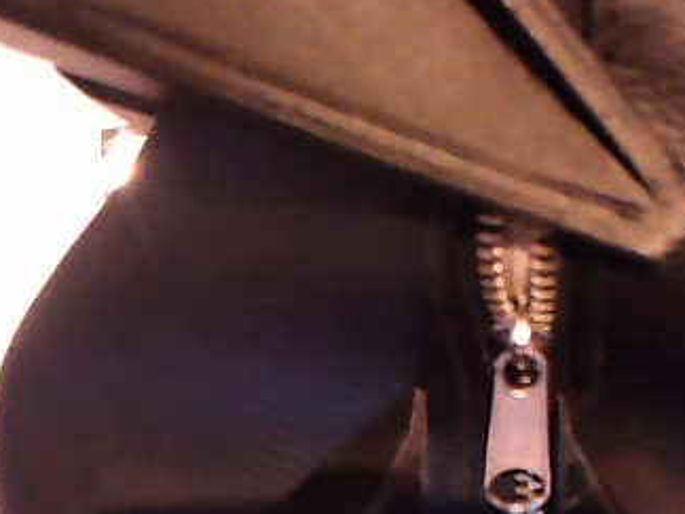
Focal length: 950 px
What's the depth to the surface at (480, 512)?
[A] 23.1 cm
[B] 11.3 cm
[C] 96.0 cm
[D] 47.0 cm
B
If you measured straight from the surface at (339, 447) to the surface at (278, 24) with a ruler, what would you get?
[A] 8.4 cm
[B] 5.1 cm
B
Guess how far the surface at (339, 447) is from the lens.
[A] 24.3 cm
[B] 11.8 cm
B
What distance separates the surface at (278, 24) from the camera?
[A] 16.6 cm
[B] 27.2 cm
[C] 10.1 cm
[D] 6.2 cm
C
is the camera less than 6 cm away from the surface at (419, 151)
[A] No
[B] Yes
A
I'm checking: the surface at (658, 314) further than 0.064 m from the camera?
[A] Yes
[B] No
A
